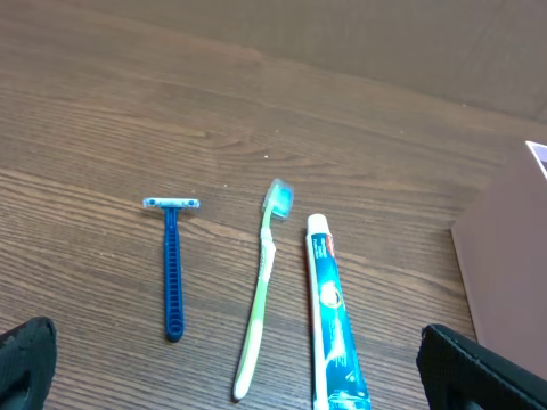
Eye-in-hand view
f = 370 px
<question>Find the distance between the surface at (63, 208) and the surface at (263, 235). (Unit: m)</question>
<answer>0.160 m.</answer>
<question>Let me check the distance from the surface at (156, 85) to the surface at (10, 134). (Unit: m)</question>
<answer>0.173 m.</answer>
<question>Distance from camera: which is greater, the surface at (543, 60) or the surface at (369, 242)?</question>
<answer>The surface at (543, 60).</answer>
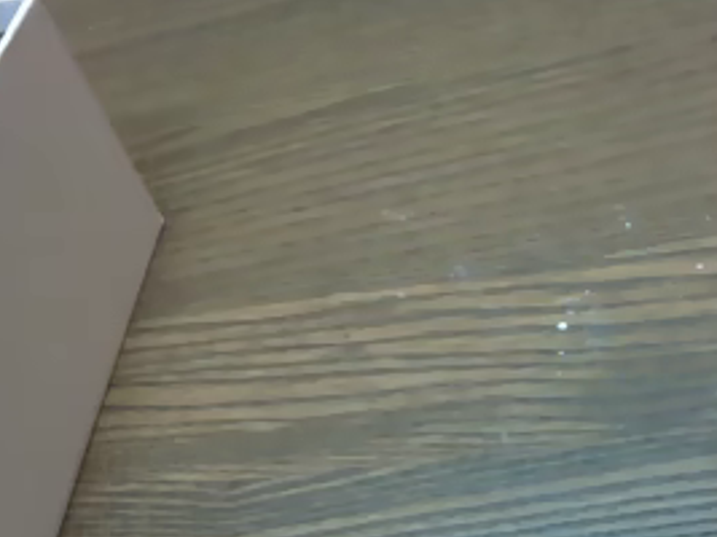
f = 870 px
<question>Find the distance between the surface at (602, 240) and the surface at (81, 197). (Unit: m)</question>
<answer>0.178 m.</answer>
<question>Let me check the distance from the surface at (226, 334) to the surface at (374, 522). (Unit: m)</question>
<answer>0.097 m.</answer>
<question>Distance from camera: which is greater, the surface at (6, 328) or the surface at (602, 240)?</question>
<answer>The surface at (602, 240).</answer>
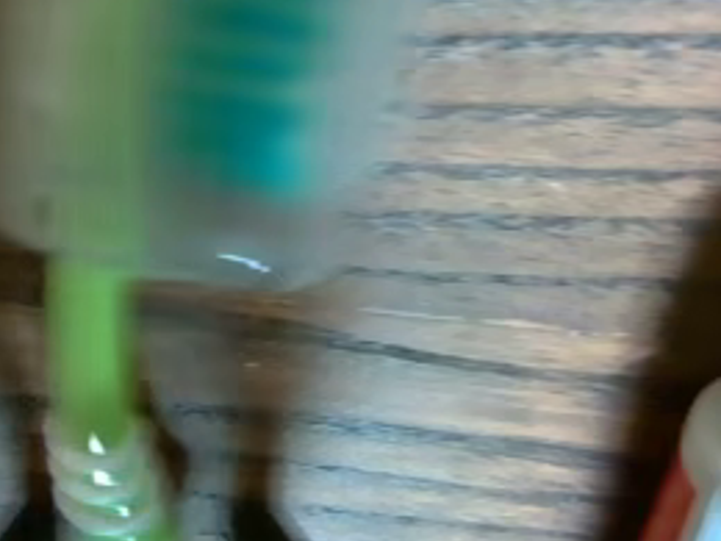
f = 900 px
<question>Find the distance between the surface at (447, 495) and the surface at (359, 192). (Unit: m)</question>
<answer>0.037 m.</answer>
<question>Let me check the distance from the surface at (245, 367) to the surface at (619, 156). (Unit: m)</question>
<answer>0.037 m.</answer>
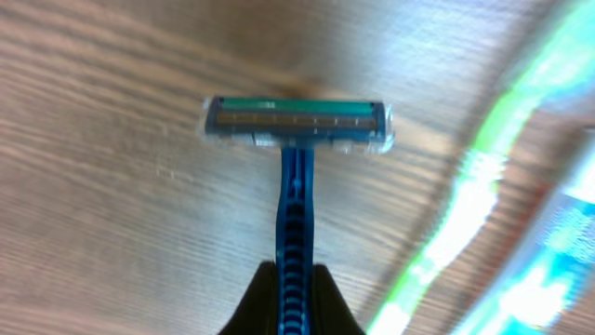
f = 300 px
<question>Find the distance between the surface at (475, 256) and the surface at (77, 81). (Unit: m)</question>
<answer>0.187 m.</answer>
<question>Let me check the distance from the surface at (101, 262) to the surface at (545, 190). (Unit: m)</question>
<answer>0.211 m.</answer>
